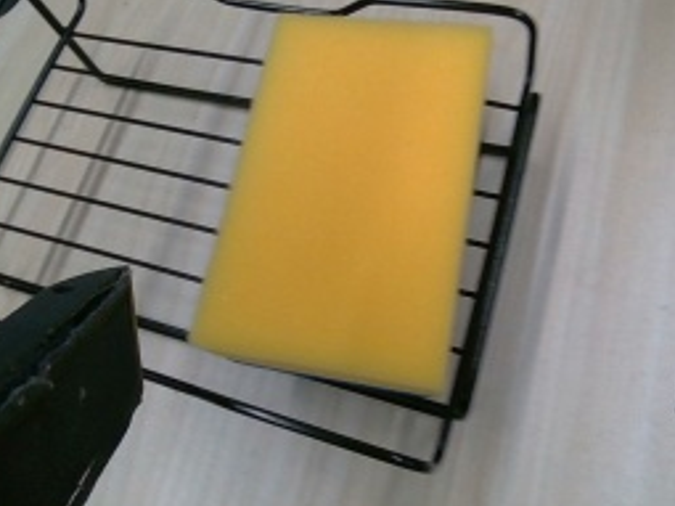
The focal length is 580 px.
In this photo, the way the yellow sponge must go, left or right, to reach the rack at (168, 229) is left.
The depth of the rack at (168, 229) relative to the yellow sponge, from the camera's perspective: farther.
